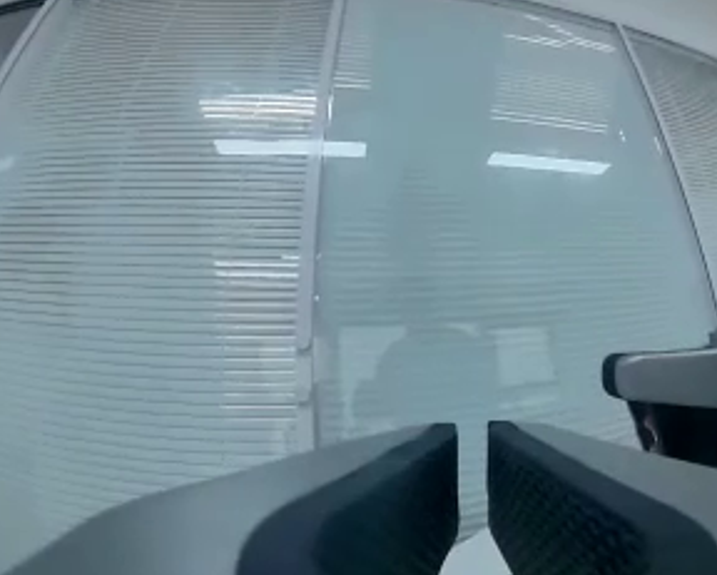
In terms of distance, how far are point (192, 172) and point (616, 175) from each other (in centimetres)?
111.1

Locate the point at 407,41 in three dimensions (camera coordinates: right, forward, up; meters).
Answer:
(0.106, 0.975, 0.725)

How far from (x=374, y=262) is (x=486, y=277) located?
0.809 feet

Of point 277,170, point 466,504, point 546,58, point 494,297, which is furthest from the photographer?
point 546,58

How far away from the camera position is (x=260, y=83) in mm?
942

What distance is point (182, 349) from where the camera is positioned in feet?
2.541

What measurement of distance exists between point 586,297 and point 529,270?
0.160 meters

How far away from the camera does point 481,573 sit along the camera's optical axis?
479mm

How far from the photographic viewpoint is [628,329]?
75.0 centimetres

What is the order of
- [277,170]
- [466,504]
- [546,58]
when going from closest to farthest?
[466,504], [277,170], [546,58]

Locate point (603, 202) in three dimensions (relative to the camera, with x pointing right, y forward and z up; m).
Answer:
(0.642, 0.835, 0.221)

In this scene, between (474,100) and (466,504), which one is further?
(474,100)

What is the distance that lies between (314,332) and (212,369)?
214mm

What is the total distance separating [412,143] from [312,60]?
387mm

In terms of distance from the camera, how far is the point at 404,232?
0.820 metres

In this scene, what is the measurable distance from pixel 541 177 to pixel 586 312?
0.368m

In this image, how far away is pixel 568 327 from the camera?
2.488 ft

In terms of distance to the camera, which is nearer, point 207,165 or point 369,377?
point 369,377

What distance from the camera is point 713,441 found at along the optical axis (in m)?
0.169

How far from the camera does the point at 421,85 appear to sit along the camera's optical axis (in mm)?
929

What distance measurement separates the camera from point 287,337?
30.34 inches

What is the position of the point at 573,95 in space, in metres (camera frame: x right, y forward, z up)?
(0.636, 0.930, 0.597)
